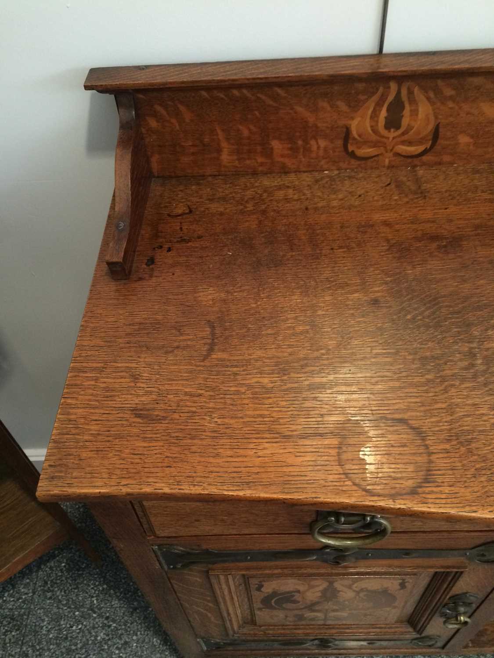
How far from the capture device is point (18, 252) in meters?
0.90

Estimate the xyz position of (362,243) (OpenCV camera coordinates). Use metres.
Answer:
(0.14, -0.11, 0.62)

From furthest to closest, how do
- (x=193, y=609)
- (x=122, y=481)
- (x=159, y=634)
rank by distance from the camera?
(x=159, y=634) → (x=193, y=609) → (x=122, y=481)

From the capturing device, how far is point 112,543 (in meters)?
0.61

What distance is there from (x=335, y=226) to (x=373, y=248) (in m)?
0.06

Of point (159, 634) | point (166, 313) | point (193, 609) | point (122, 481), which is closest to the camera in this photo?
point (122, 481)

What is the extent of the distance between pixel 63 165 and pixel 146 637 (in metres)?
0.99

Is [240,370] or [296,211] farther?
[296,211]

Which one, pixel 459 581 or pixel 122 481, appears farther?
pixel 459 581

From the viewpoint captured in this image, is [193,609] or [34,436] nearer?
[193,609]

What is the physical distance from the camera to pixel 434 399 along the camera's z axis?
493 mm

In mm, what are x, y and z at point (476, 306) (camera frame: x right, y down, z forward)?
(253, -25, 556)

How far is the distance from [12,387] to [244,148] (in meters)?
0.82

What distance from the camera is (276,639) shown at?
0.91 meters

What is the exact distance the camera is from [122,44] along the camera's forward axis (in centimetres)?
64

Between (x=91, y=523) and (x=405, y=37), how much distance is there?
4.05ft

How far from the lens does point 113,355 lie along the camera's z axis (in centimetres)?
54

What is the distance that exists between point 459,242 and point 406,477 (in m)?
0.31

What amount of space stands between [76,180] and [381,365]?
56 cm

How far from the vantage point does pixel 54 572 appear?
121 cm

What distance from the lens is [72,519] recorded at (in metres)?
1.29

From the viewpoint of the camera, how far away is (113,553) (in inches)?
48.5

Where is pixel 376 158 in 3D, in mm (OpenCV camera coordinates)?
(178, -234, 690)
